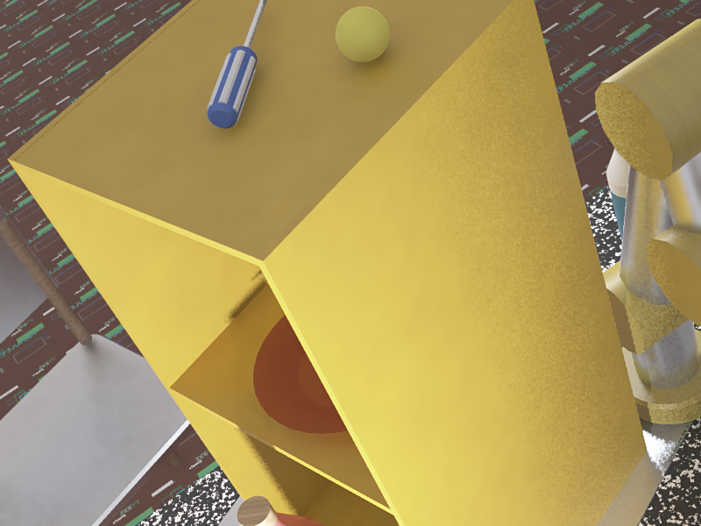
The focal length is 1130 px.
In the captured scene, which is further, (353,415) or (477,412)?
(477,412)

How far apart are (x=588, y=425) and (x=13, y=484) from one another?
1447 millimetres

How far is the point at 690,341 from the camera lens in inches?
46.89

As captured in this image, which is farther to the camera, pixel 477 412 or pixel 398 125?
pixel 477 412

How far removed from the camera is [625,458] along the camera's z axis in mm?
1185

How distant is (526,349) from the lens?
97.4 cm

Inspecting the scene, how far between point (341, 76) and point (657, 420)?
0.613 metres

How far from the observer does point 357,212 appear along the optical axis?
0.761m

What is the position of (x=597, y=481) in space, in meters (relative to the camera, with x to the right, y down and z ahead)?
(0.252, 0.223, 1.150)

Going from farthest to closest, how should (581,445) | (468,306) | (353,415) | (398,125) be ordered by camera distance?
(581,445) → (468,306) → (353,415) → (398,125)

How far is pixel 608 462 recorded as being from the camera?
3.797ft

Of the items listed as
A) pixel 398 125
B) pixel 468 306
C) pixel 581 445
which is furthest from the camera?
pixel 581 445

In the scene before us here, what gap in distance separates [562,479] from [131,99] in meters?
0.545

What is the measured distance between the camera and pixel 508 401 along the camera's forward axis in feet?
3.204

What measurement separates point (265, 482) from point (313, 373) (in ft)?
0.817

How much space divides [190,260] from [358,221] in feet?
1.113

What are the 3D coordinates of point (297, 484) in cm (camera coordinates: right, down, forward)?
(-6.0, 25.1, 127.4)

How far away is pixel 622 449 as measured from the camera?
117.3 centimetres

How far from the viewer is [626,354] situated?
1276mm

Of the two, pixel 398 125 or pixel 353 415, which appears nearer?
pixel 398 125

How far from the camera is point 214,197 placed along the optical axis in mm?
773

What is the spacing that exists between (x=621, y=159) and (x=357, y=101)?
0.610m

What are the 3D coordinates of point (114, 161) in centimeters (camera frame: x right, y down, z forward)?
(-17.8, -7.6, 84.8)
